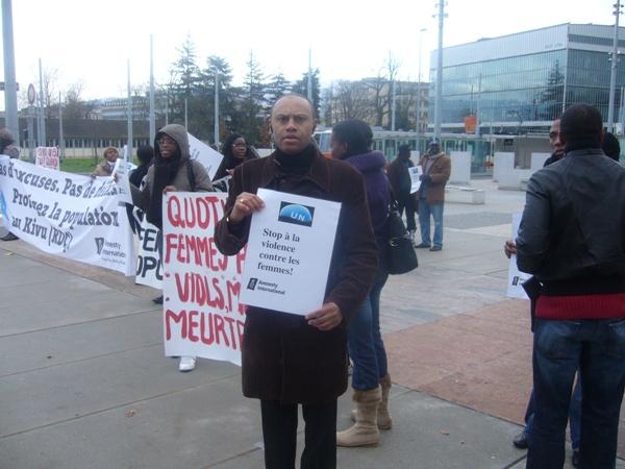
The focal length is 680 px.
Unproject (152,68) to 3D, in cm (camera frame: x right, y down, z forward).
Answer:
(-949, -986, 4025)

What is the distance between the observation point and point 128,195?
7.85 meters

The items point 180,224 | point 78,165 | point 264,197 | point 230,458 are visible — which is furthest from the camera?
point 78,165

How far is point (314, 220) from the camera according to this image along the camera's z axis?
255cm

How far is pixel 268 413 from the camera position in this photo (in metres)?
2.77

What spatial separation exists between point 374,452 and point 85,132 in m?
68.2

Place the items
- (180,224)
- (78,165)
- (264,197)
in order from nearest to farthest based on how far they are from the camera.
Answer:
1. (264,197)
2. (180,224)
3. (78,165)

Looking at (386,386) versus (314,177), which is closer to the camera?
(314,177)

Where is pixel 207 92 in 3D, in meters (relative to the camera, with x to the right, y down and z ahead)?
(-11.56, -15.71, 74.94)

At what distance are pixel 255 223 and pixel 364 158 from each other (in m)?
1.37

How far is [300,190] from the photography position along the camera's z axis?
265 centimetres

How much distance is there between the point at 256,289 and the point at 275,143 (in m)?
0.58

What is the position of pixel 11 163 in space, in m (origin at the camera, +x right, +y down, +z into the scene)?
(-4.34, -1.03, 9.79)

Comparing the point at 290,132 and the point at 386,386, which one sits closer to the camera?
the point at 290,132

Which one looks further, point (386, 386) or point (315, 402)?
point (386, 386)

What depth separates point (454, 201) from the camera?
814 inches

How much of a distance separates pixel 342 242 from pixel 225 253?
48 cm

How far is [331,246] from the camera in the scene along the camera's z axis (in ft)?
8.42

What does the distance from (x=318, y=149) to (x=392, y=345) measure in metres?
3.27

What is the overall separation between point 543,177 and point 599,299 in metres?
0.55

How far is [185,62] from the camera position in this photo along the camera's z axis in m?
77.0

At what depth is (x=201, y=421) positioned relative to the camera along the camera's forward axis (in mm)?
4141

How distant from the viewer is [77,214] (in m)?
8.60
